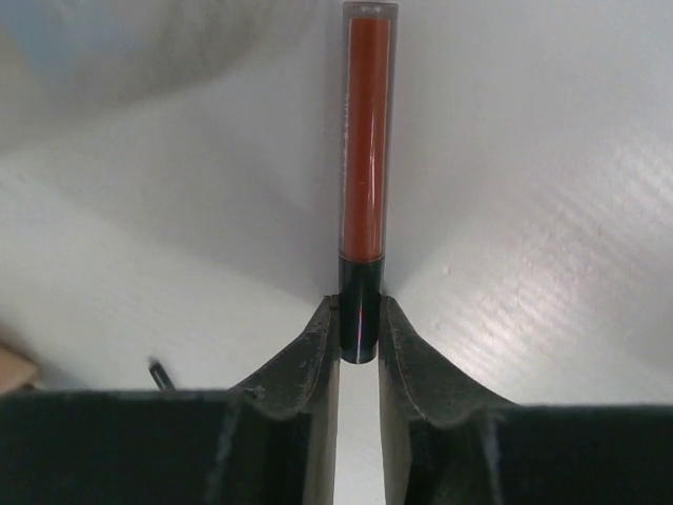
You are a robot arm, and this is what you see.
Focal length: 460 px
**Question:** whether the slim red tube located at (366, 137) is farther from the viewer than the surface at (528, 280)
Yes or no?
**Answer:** No

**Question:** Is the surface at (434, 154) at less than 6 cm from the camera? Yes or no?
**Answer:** No

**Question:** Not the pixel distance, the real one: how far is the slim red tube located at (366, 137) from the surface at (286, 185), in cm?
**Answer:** That's roughly 3.2 cm.

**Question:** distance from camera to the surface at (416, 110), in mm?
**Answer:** Maybe 122 mm.

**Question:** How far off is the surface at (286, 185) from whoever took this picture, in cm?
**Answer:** About 13.8 cm from the camera.

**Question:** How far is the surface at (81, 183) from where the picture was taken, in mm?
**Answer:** The camera is 150 mm from the surface at (81, 183).

